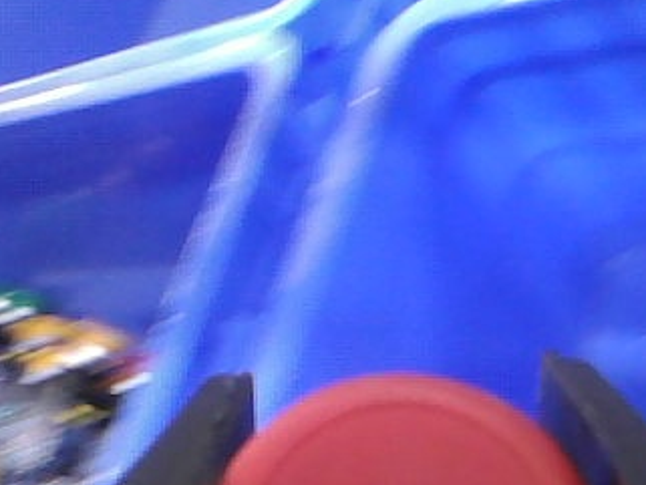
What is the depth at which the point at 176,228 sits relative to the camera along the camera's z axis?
0.570 meters

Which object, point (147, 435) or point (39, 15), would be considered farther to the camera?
point (39, 15)

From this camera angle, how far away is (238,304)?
1.104 ft

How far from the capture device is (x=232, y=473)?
0.095 m

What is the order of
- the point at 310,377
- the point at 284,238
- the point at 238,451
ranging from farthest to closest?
1. the point at 284,238
2. the point at 310,377
3. the point at 238,451

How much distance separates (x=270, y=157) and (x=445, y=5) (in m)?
0.083

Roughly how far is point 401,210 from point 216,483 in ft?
0.746

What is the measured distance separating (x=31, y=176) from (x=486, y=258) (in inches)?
12.86

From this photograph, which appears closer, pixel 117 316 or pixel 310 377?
pixel 310 377

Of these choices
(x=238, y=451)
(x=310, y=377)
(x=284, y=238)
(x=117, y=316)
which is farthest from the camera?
(x=117, y=316)

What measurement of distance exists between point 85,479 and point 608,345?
0.278 m

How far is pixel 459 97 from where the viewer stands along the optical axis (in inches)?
13.15

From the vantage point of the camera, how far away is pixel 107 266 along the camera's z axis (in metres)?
0.650

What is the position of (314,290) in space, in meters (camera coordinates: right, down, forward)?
(-0.002, 0.014, 0.293)

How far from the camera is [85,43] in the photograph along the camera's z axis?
75.8 cm

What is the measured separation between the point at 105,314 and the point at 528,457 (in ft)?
1.825

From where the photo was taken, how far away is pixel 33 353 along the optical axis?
0.602 meters

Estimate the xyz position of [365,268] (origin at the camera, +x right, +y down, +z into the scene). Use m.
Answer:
(0.013, 0.008, 0.304)

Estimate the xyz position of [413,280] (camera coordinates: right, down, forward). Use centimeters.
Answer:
(2.9, 1.2, 31.9)

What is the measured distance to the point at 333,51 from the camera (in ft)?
1.262

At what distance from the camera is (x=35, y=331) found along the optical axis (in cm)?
62.7

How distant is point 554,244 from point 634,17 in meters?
0.119
